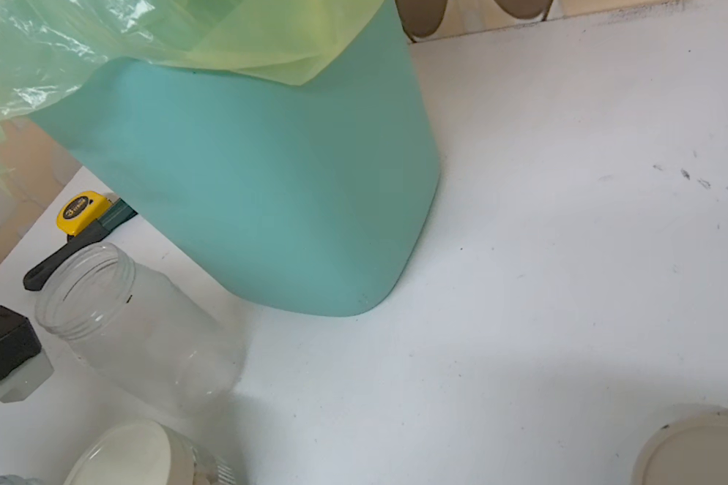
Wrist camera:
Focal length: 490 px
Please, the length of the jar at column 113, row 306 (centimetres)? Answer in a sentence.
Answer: My estimate is 14.1 cm.
